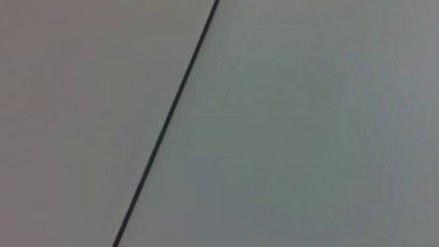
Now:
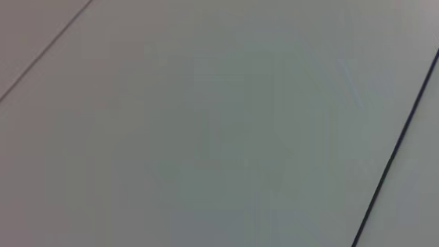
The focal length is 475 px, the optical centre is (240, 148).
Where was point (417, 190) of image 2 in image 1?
[255, 6]
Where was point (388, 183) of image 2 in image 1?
[226, 1]
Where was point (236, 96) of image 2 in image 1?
out of view
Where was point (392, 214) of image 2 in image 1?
[230, 33]
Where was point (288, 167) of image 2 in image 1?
out of view
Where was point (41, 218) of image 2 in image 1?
out of view
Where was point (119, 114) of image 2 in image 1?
out of view
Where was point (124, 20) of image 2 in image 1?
out of view
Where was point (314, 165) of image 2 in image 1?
out of view
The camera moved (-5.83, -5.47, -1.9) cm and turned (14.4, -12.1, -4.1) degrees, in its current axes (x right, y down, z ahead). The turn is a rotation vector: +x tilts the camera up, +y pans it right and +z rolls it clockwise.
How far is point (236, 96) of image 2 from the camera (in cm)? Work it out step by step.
In image 1: out of view, so can't triangulate
Depth ≈ 51.9 cm
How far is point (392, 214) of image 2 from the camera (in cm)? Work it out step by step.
In image 1: (230, 33)
Lens distortion: small
Corrected for the turn = (230, 33) rotated by (-14.4, 12.1, 4.1) degrees = (335, 157)
Shift in x = 335 − 392 = -57 px
Pixels from centre = 335 − 240 = 95 px
Depth = (focal length × move right − pixels from centre × move ahead) / shift = (475 × (-5.83) − 95 × (-1.9)) / (-57) = (-2769.25 − (-180.5)) / (-57) = -2588.75 / (-57) = 45.4 cm
